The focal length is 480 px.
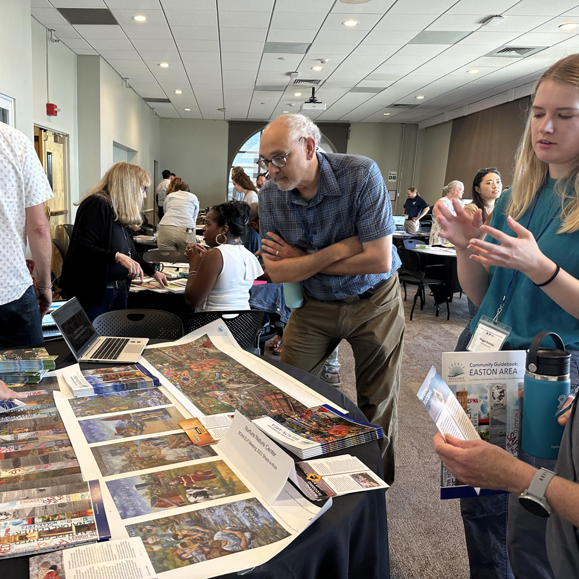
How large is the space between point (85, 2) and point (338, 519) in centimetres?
636

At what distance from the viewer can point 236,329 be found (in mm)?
2518

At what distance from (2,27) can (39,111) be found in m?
2.37

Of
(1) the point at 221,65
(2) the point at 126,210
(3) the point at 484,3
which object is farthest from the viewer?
(1) the point at 221,65

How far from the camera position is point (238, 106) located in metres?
12.7

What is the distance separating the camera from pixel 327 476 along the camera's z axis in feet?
3.34

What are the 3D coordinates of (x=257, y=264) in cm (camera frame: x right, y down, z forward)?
(-20, -15, 298)

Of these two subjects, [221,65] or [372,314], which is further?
[221,65]

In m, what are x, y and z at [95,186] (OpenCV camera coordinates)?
(-1.27, -0.68, 3.18)

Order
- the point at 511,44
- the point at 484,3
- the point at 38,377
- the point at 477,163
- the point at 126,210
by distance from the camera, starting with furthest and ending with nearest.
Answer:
the point at 477,163
the point at 511,44
the point at 484,3
the point at 126,210
the point at 38,377

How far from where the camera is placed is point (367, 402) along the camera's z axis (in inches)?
83.0

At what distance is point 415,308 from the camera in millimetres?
6500

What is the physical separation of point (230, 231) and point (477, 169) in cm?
990

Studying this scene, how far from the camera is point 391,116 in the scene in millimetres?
13742

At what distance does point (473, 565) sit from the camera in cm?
152

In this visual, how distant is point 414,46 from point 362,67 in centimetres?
146

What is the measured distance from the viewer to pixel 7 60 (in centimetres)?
413

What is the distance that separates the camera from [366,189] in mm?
1906

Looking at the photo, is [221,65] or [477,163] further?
[477,163]

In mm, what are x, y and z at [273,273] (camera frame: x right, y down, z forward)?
(-67, -67, 2041)

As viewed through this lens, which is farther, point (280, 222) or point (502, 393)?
point (280, 222)

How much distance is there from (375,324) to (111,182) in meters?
1.99

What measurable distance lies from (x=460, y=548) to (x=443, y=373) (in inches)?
51.4
